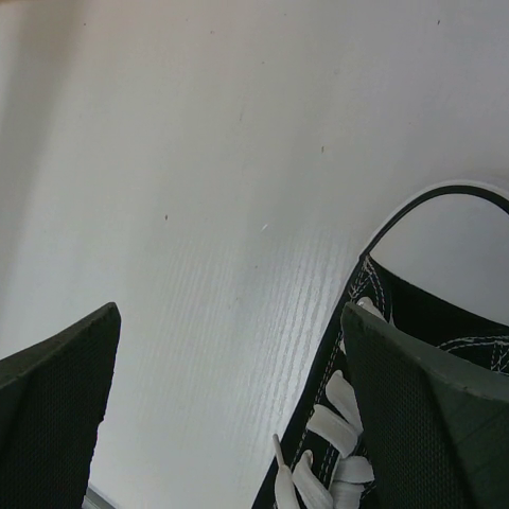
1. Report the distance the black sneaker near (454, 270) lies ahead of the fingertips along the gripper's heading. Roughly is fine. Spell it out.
Twenty-one millimetres.
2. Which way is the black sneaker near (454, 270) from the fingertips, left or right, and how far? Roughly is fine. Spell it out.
Ninety millimetres to the right.
